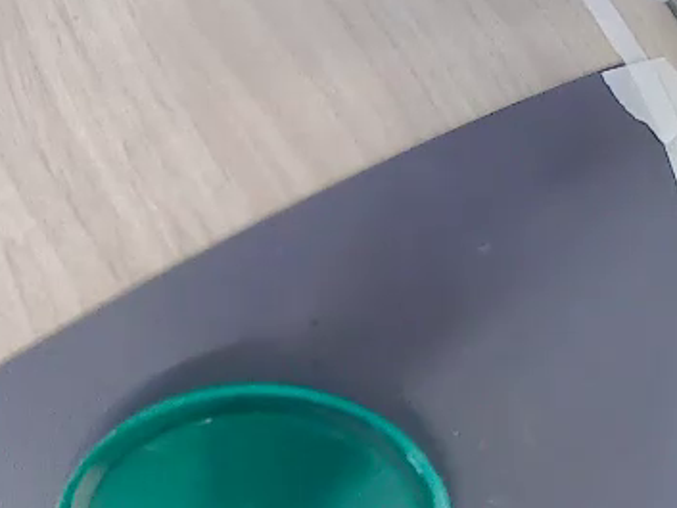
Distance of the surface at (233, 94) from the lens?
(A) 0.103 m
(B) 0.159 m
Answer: A
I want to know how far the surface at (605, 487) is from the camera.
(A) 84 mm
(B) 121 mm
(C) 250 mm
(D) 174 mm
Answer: B
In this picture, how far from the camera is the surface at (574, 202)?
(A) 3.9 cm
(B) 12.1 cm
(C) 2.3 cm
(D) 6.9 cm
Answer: B
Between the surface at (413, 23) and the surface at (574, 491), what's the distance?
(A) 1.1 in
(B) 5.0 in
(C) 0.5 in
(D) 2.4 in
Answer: B
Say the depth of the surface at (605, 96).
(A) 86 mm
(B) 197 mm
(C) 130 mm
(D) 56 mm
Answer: C
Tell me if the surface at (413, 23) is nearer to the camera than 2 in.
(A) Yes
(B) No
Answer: B
